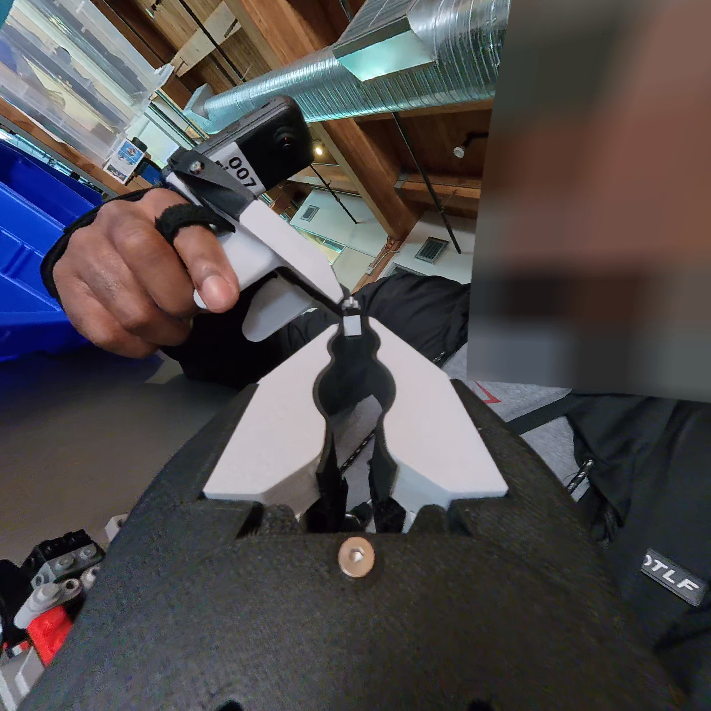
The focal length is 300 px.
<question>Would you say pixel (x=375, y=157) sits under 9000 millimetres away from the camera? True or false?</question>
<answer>true</answer>
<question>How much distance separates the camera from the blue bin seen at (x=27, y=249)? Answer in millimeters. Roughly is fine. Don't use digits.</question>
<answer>two hundred twenty-one millimetres</answer>
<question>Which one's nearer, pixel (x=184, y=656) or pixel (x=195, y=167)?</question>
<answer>pixel (x=184, y=656)</answer>
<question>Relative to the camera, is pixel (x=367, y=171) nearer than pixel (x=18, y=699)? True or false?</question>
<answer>false</answer>
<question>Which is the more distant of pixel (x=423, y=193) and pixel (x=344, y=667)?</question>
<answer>pixel (x=423, y=193)</answer>
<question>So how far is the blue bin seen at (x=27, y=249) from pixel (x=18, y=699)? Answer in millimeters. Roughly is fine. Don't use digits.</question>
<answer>two hundred sixty-three millimetres</answer>
